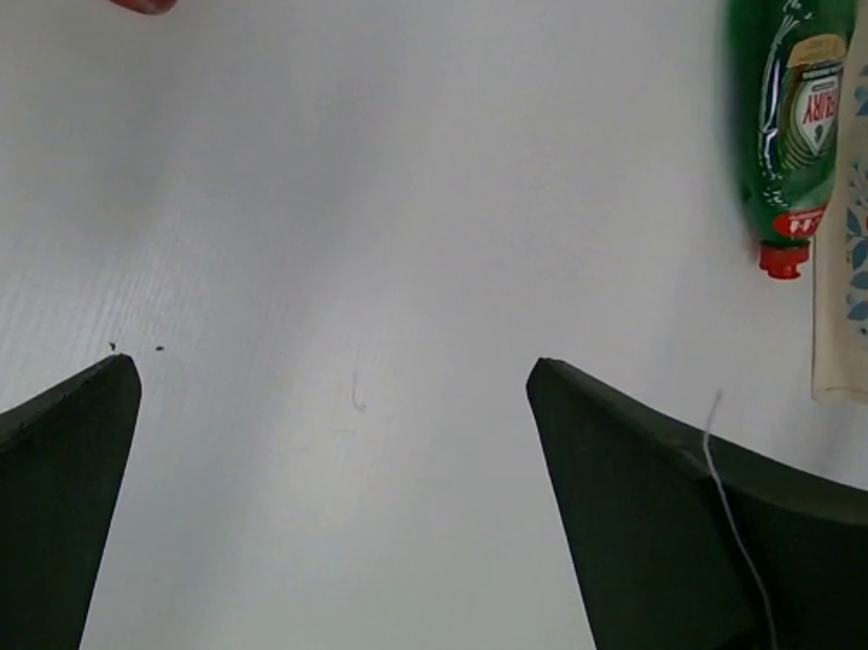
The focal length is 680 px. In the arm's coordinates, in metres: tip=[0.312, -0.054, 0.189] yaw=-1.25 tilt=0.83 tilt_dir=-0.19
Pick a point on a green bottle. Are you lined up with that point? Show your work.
Green bottle: at (792, 23)
Going straight down, the gripper lands at: (157, 271)
Offset right in the image ~ 0.379 m
Offset up in the image ~ 0.143 m
Image right, in the arm's axes = (cos(yaw), sin(yaw)) = (cos(-1.25), sin(-1.25)) = (0.315, -0.949)
Image up, in the arm's axes = (-sin(yaw), cos(yaw)) = (0.949, 0.315)
Move = offset right * image right + offset up * image up = 0.379 * (0.315, -0.949) + 0.143 * (0.949, 0.315) = (0.255, -0.315) m
Target = tip + move = (0.312, -0.054) + (0.255, -0.315) = (0.567, -0.369) m
Distance to move = sqrt(0.255**2 + (-0.315)**2) = 0.405 m
Lined up (within 0.02 m)? 0.405 >= 0.02, so no
